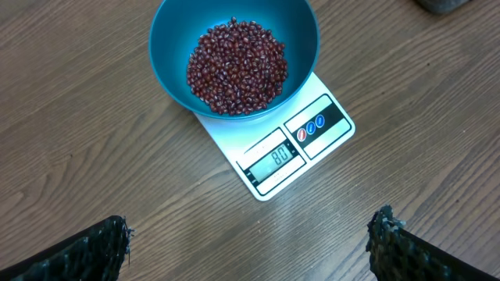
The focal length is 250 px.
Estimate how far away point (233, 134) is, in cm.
30.9
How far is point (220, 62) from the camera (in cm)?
29.5
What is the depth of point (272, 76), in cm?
29.1
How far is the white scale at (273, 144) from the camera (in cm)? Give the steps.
Actual size: about 15.2 cm
Edge pixels: (228, 160), (327, 88)
Size in the image = sqrt((327 - 228)^2 + (160 - 88)^2) = 122 px
Depth = focal length * actual size / size in the image = 250 * 15.2 / 122 = 31.1 cm
